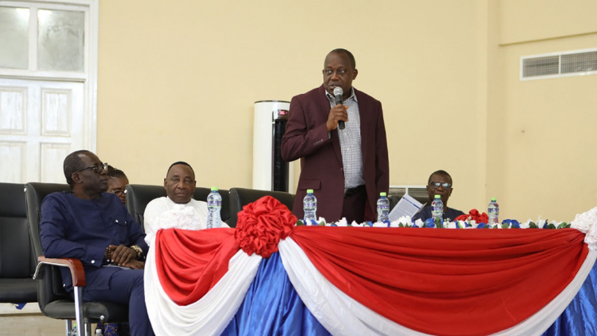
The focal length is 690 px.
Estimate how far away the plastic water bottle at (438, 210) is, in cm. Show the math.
Opposite edges: (437, 194), (437, 227)
True size: about 17.6 cm
Apparent size = 227 - 194 = 33 px
Distance = focal length * true size / apparent size = 690 * 17.6 / 33 = 368.0 cm
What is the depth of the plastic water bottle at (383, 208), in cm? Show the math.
Opposite edges: (383, 191), (383, 222)
True size: about 13.2 cm
Apparent size = 222 - 191 = 31 px
Distance = focal length * true size / apparent size = 690 * 13.2 / 31 = 293.8 cm
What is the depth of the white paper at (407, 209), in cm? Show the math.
Opposite edges: (411, 197), (391, 222)
True size: about 14.8 cm
Apparent size = sqrt((411 - 391)^2 + (222 - 197)^2) = 32 px
Distance = focal length * true size / apparent size = 690 * 14.8 / 32 = 319.1 cm
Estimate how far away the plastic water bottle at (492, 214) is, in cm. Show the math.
Opposite edges: (493, 197), (493, 227)
True size: about 15.7 cm
Apparent size = 227 - 197 = 30 px
Distance = focal length * true size / apparent size = 690 * 15.7 / 30 = 361.1 cm
